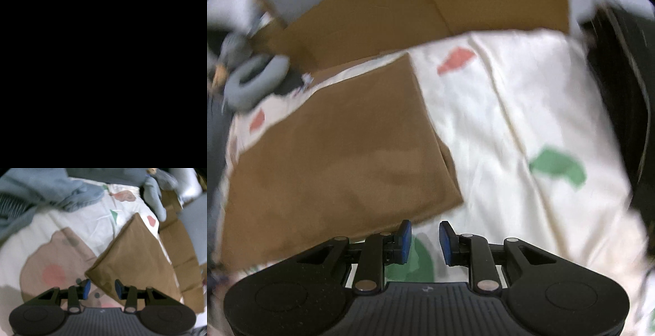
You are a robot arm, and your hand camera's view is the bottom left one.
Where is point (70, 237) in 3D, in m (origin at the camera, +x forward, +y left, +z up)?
(0.168, 0.059, 0.041)

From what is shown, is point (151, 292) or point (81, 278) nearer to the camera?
point (151, 292)

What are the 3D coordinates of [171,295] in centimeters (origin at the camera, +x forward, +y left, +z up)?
(32.4, -30.1, -16.0)

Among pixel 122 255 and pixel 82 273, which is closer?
pixel 82 273

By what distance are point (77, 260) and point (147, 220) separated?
37.3 centimetres

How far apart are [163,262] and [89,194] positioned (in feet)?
1.280

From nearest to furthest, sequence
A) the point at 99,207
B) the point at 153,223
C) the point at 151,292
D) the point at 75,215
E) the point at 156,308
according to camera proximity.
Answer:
1. the point at 156,308
2. the point at 151,292
3. the point at 75,215
4. the point at 99,207
5. the point at 153,223

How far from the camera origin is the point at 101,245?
20.5 cm

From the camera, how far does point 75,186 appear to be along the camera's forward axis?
17.6 centimetres

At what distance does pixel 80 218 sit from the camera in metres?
0.196

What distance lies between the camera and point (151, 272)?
27.4 cm

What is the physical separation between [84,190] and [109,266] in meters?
0.226

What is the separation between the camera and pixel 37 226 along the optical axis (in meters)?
0.135

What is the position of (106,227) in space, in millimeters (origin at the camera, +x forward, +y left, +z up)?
(229, -10, 78)

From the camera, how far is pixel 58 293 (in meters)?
0.082

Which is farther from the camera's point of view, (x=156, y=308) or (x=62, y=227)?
(x=62, y=227)

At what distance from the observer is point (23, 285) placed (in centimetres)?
9.3

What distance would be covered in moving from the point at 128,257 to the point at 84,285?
14.7 cm

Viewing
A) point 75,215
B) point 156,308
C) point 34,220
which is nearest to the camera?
point 156,308

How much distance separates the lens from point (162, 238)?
1.925ft

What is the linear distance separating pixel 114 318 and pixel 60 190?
19.9cm

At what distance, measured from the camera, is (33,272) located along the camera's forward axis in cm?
10.9

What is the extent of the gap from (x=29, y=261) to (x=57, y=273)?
4.9 cm
